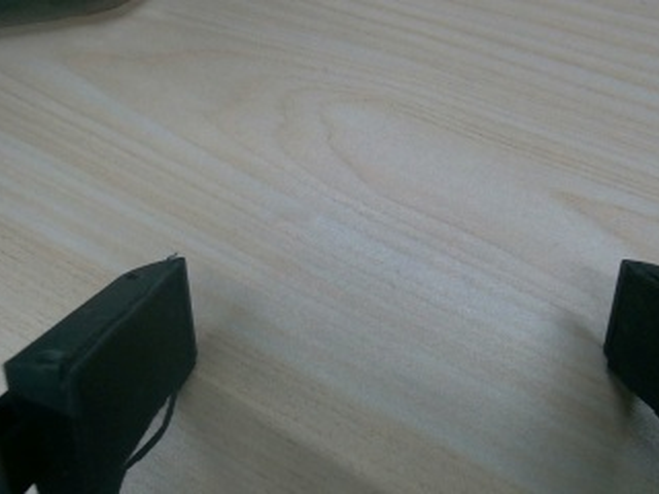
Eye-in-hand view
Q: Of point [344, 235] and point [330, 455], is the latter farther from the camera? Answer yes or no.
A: no
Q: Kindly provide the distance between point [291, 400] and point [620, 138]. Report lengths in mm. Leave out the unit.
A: 113
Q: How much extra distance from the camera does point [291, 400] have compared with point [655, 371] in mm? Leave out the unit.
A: 24
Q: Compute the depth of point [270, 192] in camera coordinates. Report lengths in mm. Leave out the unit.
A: 119
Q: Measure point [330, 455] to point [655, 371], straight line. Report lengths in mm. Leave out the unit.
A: 61
